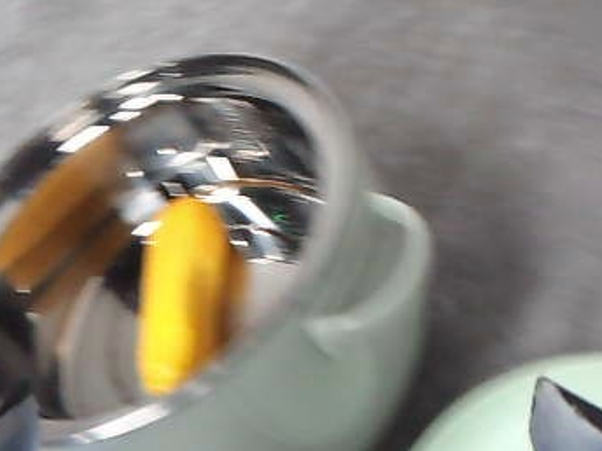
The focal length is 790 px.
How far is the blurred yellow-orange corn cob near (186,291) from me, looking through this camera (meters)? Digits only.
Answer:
0.409
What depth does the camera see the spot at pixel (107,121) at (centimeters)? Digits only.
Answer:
45.4
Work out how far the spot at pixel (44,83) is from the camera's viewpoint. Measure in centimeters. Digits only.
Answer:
80.2
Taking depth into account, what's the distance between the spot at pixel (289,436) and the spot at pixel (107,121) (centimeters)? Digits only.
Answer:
21.7
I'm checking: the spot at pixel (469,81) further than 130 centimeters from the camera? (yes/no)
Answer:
no
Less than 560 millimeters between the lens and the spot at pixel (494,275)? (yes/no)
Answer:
yes
